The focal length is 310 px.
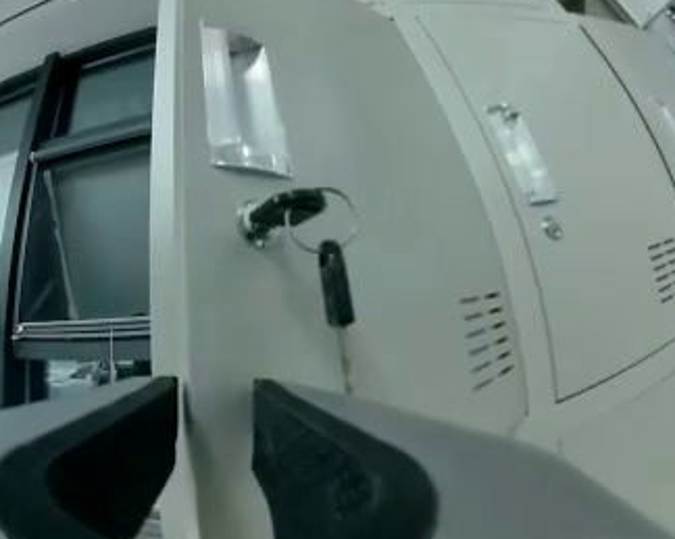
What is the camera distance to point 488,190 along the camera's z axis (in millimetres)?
290

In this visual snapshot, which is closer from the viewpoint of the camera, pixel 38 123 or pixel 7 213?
pixel 7 213

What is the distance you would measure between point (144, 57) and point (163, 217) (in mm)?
1716

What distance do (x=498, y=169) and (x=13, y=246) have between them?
1.473m

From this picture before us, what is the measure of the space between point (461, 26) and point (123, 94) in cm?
162.9

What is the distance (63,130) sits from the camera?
1.098 m

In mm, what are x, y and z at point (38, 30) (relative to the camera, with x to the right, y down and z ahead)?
(-1423, -1233, 814)

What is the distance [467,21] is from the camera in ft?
1.129

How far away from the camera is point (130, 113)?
3.929ft

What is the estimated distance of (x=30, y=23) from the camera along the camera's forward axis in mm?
759

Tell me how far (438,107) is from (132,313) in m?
1.222

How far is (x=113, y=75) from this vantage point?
120.5 cm

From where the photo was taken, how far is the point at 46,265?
96.4cm

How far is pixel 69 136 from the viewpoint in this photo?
0.925 meters

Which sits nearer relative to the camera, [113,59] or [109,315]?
[109,315]

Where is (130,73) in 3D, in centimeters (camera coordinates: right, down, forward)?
(-104.4, -105.9, 122.0)

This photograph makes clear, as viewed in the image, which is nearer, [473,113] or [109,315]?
[473,113]
